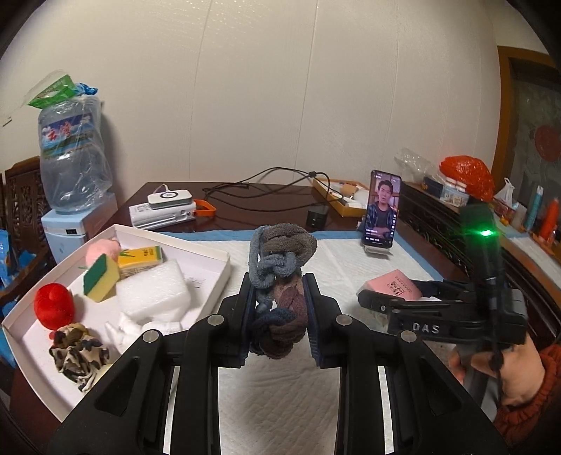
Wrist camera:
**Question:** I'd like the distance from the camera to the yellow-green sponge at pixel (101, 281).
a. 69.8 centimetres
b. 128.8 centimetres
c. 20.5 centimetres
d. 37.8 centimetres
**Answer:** c

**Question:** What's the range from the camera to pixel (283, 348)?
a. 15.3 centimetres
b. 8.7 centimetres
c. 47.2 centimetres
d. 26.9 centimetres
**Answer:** b

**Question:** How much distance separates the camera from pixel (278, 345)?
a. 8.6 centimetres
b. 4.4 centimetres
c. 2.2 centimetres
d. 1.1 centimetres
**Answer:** a

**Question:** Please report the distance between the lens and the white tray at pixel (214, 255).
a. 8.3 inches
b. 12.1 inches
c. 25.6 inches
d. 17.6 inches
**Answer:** b

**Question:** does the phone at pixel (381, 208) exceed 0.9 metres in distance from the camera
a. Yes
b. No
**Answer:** b

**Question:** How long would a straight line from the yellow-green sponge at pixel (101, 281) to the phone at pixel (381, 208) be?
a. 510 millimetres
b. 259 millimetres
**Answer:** a

